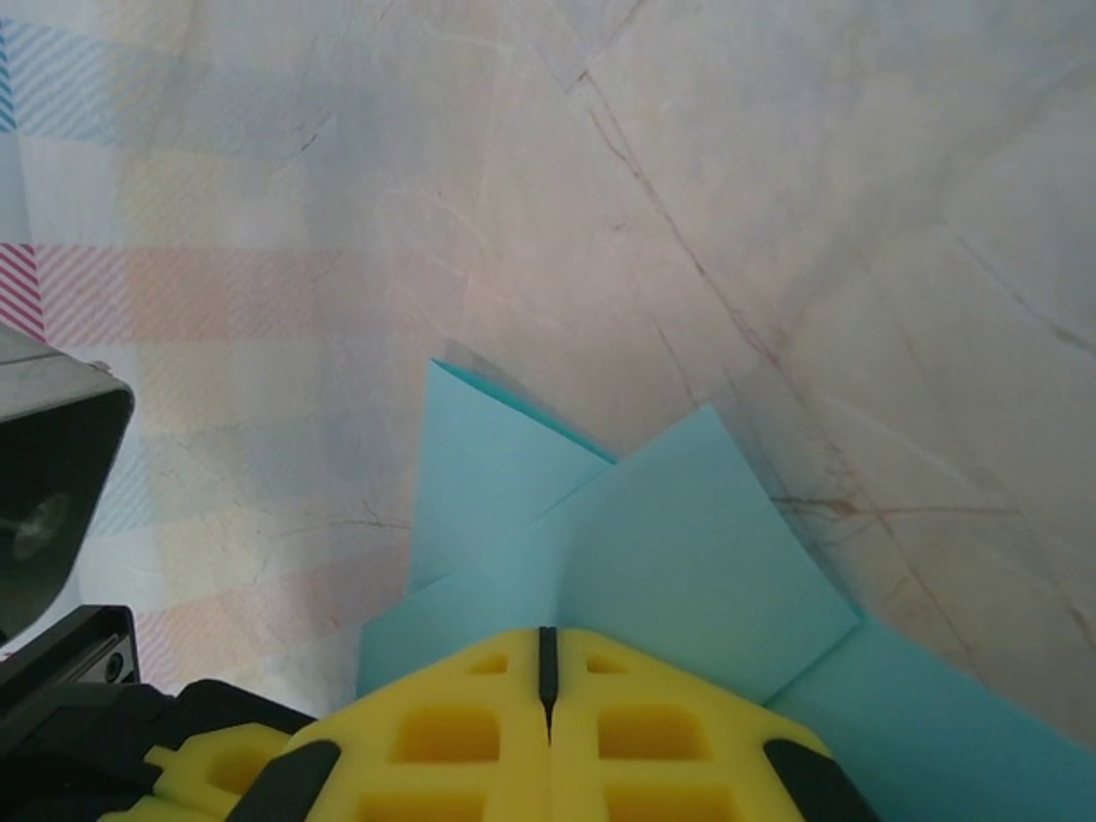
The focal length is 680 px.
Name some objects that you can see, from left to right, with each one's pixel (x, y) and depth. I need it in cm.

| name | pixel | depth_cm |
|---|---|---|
| folded light blue paper | [492, 461] | 10.3 |
| folded light blue paper | [675, 552] | 7.9 |
| folded light blue paper | [920, 737] | 6.1 |

